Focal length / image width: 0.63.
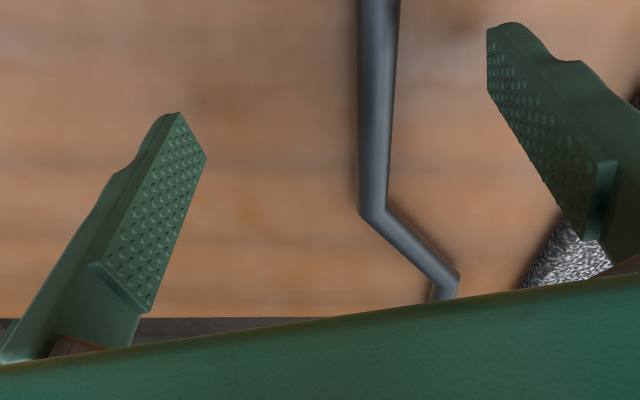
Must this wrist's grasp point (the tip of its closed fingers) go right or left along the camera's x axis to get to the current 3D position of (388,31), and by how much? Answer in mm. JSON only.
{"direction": "right", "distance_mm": 19}

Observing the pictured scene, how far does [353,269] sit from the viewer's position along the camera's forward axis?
245 millimetres

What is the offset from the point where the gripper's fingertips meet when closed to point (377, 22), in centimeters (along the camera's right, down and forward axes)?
(1.5, -2.3, -1.1)

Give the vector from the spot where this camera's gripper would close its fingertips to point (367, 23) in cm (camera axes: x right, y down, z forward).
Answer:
(1.2, -2.3, -0.9)

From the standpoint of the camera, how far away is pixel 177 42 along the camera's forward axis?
5.99 inches

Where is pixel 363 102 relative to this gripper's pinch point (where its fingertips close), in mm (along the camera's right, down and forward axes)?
(13, -2, 11)

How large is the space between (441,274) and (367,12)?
14.7 centimetres

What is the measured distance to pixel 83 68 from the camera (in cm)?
15.9

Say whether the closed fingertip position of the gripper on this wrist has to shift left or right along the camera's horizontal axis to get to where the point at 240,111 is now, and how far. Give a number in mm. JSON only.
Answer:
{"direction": "left", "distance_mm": 37}

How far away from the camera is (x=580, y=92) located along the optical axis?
8.8 cm

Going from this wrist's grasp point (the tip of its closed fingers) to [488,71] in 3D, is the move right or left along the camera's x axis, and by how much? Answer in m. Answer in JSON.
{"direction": "right", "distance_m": 0.050}

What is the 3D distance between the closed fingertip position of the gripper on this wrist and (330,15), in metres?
0.032

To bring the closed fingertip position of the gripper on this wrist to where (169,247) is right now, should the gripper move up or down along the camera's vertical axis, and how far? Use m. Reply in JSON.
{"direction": "down", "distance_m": 0.049}

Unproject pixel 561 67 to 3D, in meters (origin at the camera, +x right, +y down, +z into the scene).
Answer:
(0.058, -0.032, 0.097)

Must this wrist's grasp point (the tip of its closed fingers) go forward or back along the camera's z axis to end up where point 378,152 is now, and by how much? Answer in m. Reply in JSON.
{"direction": "forward", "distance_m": 0.025}

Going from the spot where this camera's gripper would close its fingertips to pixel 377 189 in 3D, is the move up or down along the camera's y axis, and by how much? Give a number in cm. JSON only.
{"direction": "down", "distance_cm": 3.0}

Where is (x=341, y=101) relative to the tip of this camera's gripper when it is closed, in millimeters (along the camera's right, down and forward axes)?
(5, -6, 26)

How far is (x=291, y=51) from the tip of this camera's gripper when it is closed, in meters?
0.029
